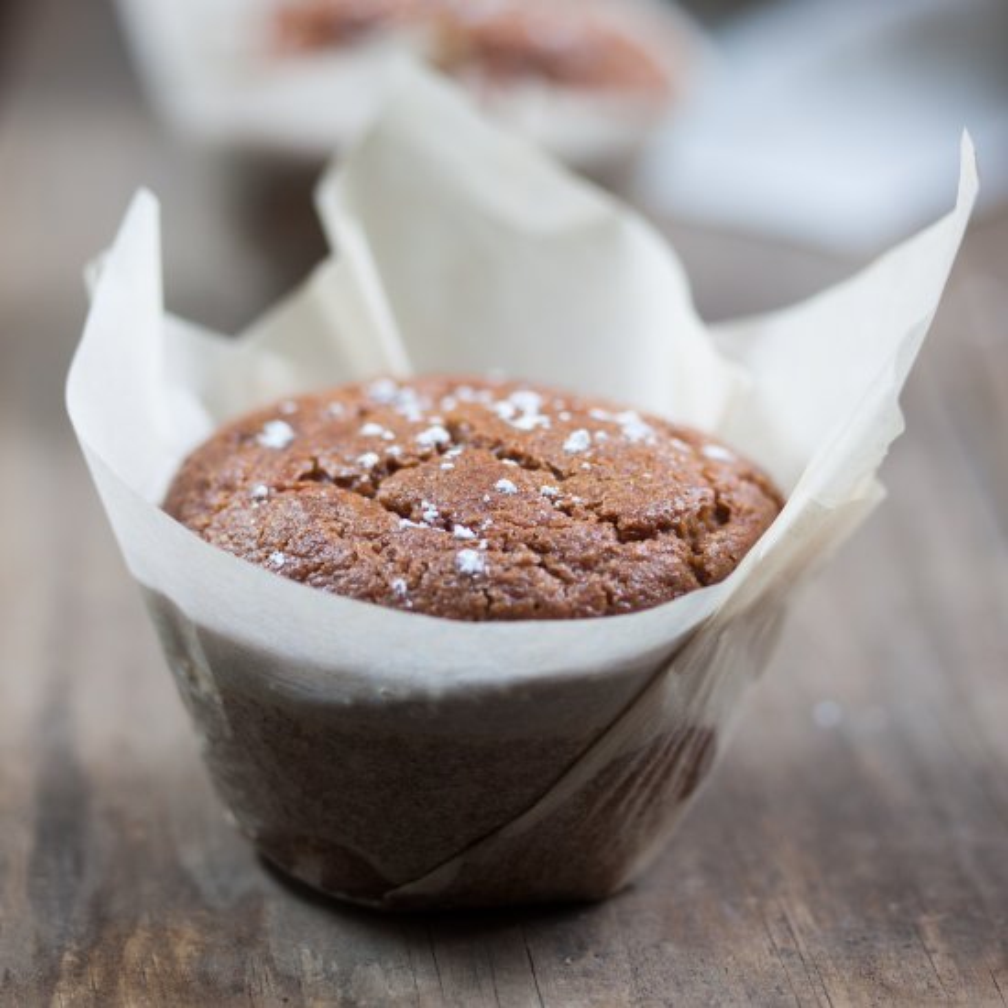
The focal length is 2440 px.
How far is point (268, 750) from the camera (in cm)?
28.1
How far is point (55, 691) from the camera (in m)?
0.338
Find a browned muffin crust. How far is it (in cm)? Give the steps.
Pixel: (473, 499)
Opposite edges: (176, 482), (776, 515)
Size in pixels = √((776 - 176)² + (515 - 482)²) = 601 px
Real size ≈ 7.0 cm
Distance from the camera = focal length × real size / size in pixels = 2440 × 7.0 / 601 = 28.4 cm
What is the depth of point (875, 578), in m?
0.381
